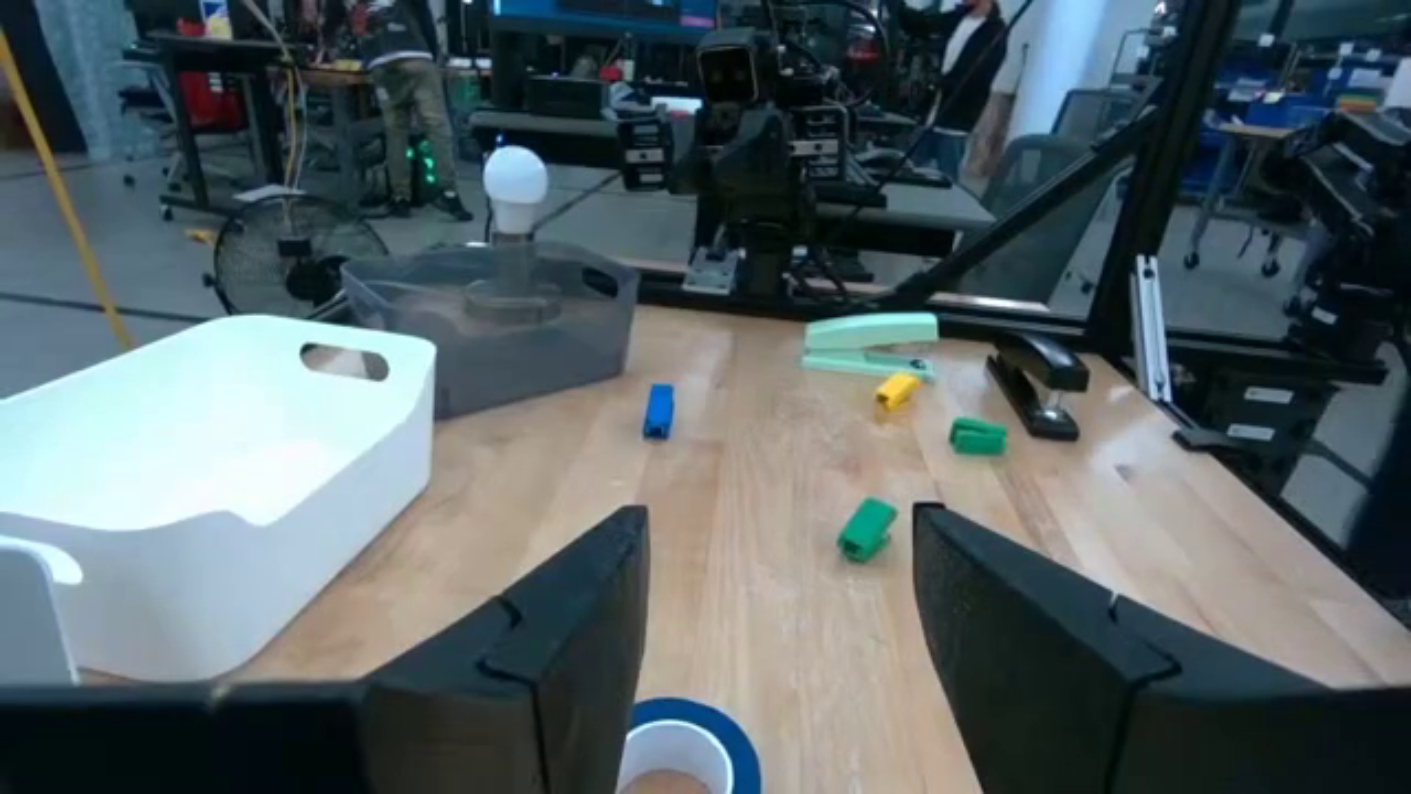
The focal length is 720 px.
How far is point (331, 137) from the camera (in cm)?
388.8
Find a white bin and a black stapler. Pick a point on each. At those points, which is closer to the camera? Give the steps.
White bin: at (212, 466), depth ~ 40.3 cm
Black stapler: at (1030, 356), depth ~ 58.4 cm
Compare the depths: 40.3 < 58.4
Closer to the camera: white bin
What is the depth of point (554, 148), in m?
1.034
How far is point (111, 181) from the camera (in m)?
4.563
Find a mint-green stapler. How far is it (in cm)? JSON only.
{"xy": [841, 340], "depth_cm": 64.0}
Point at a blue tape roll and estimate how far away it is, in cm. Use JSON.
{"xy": [669, 709], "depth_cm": 25.7}
